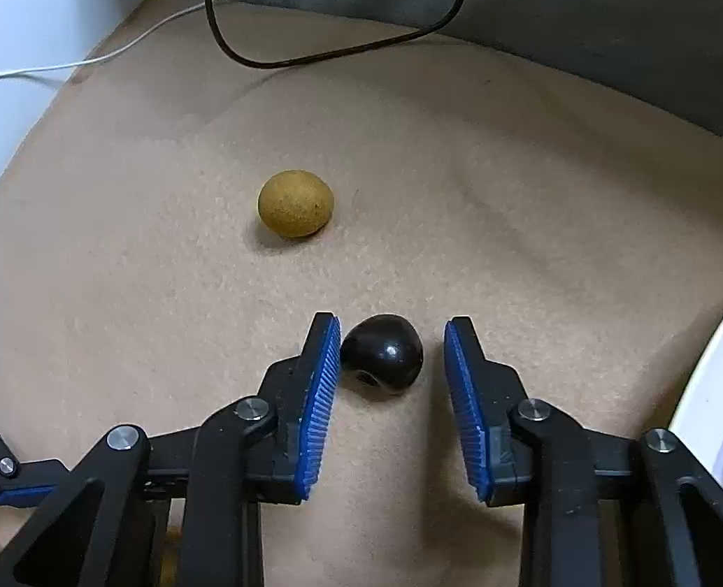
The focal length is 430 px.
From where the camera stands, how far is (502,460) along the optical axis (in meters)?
0.073

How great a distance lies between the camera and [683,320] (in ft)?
0.364

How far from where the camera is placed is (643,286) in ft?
0.390

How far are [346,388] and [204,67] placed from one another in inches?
8.01

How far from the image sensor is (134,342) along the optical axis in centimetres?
16.3

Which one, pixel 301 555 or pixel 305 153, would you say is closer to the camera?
pixel 301 555

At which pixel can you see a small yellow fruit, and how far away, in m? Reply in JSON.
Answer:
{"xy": [295, 203], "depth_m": 0.145}

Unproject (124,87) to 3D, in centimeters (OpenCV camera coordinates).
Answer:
(-16.6, -13.3, 23.9)

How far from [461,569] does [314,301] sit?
0.101 metres

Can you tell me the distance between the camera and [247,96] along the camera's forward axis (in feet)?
0.651

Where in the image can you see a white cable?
(0, 75)

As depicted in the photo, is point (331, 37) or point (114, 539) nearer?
point (114, 539)

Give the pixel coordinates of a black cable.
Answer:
[454, 9]

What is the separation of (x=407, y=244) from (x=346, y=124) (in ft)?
0.213

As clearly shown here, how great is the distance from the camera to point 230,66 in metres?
0.213

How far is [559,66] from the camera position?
0.157 meters

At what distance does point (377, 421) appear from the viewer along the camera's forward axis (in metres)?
0.130

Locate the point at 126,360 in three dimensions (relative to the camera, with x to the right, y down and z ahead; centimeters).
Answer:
(-9.7, 3.1, 16.1)

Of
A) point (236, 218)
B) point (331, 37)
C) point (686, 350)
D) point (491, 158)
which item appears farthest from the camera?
point (331, 37)

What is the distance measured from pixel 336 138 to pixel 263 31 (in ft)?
0.374
